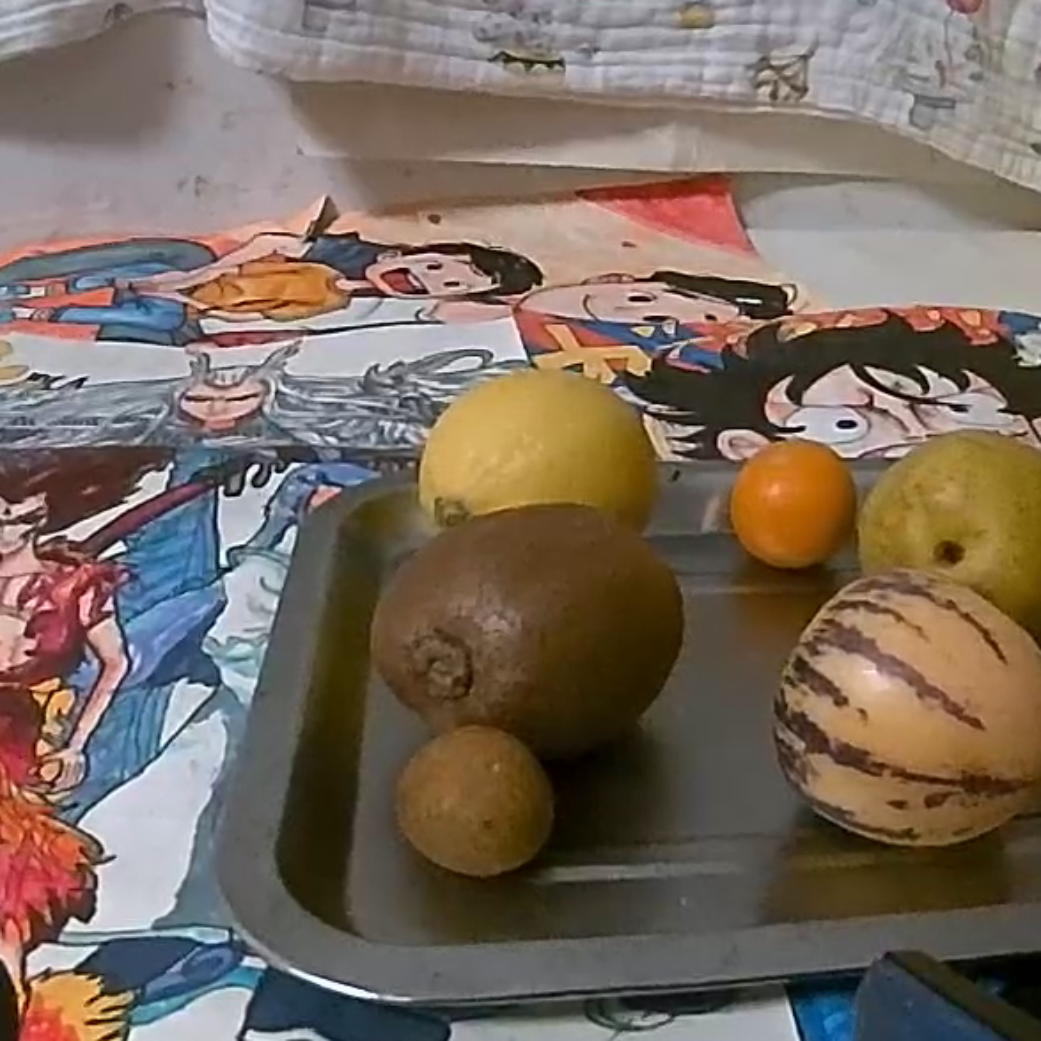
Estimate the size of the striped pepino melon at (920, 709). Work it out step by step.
True size ≈ 4.8 cm
Opposite edges: (840, 825), (994, 605)
Apparent size = √((994 − 840)² + (825 − 605)²) = 269 px
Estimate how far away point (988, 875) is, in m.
0.234
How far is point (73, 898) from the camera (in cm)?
24.3
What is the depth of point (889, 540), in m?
0.277
